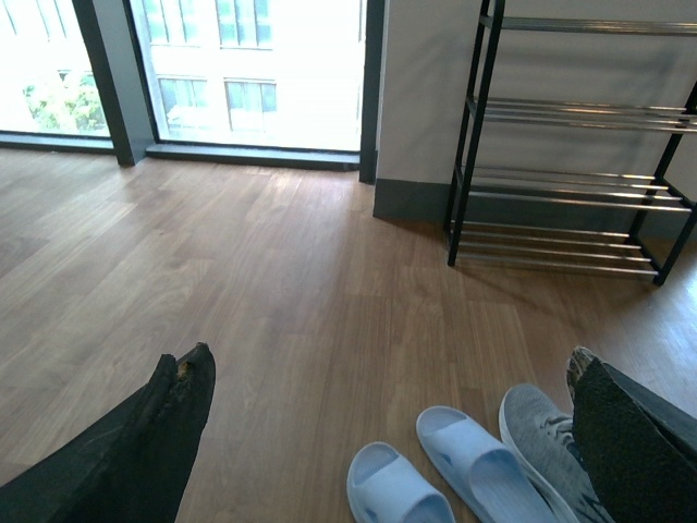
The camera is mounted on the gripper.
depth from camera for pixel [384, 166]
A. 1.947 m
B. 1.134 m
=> B
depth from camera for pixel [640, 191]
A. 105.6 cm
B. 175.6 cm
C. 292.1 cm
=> A
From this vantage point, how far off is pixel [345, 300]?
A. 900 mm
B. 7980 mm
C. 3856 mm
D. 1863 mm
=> A
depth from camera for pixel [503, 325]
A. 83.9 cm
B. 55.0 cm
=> A
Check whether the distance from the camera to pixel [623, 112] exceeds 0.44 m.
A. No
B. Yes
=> B
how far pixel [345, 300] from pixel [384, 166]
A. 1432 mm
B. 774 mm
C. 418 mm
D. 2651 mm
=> C
